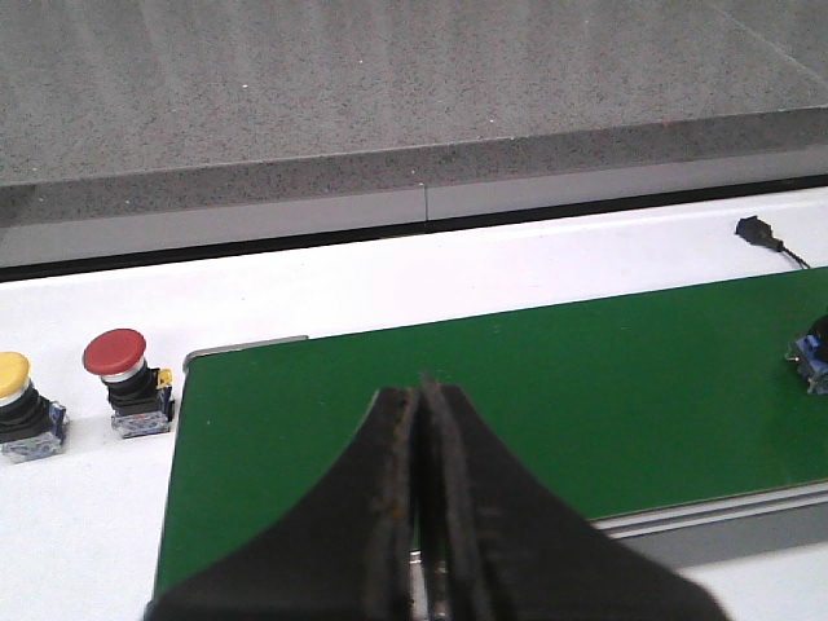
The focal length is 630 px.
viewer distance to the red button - 0.40 meters
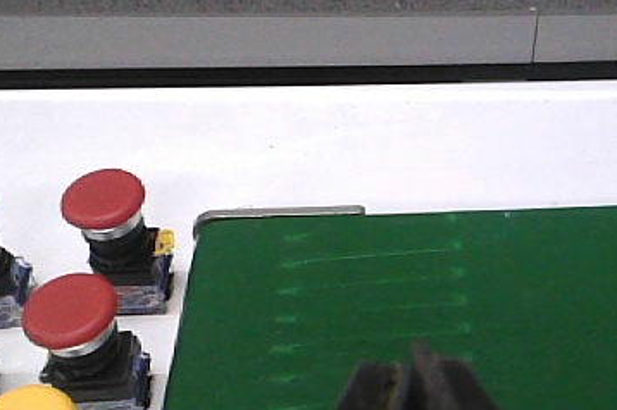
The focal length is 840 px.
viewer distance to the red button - 0.35 meters
